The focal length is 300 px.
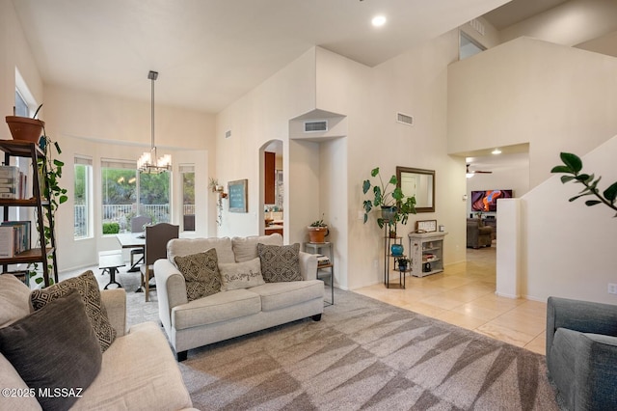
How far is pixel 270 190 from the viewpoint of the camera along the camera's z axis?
22.9ft

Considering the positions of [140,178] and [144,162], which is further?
[140,178]

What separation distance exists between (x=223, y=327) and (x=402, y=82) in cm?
502

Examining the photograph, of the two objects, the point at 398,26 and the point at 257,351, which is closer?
the point at 257,351

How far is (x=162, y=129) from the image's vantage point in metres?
6.59

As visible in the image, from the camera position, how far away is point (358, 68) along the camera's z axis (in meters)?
4.76

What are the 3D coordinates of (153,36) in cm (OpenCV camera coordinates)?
(-201, -220, 386)

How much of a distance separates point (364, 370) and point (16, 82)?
5279mm

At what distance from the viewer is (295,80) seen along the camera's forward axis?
4605mm

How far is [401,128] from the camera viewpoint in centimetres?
540

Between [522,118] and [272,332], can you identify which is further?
[522,118]

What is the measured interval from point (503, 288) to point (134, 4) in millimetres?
5857

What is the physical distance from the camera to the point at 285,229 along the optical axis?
4828 millimetres

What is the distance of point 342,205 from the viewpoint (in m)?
4.68

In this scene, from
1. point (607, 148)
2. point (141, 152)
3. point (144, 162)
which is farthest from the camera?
point (141, 152)

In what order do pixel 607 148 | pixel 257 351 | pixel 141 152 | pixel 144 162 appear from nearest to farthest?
pixel 257 351, pixel 607 148, pixel 144 162, pixel 141 152

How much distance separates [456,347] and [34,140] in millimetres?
4014

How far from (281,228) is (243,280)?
10.3ft

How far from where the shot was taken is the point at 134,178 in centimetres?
693

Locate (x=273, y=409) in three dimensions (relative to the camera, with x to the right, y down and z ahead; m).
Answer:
(-0.23, 1.30, 1.90)

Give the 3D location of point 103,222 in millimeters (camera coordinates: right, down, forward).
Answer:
(-4483, 369, 6492)

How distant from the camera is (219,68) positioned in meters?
4.84

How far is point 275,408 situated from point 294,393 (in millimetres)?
196
